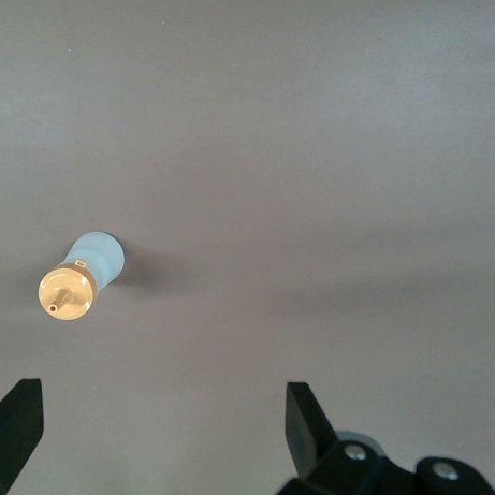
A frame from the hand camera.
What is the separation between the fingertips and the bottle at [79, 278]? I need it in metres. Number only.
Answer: 0.255
